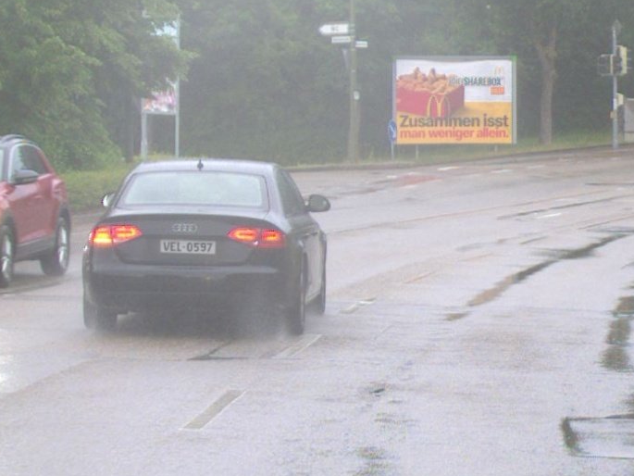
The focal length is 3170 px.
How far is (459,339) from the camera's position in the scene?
81.5ft

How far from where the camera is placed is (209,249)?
24.3 meters

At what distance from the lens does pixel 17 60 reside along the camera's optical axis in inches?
1952

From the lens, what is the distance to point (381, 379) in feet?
67.4

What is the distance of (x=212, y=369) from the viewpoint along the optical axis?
20.9 m

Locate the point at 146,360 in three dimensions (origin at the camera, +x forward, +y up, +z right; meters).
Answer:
(21.77, -0.84, -1.17)

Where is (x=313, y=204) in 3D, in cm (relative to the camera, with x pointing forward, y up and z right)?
(2465, 26, -3)

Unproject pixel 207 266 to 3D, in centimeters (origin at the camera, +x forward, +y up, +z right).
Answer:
(2432, -21, -84)

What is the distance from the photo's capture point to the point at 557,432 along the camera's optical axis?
16970 mm

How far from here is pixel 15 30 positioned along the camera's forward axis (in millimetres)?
48920

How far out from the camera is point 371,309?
28.4 meters

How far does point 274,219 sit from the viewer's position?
24.3 metres
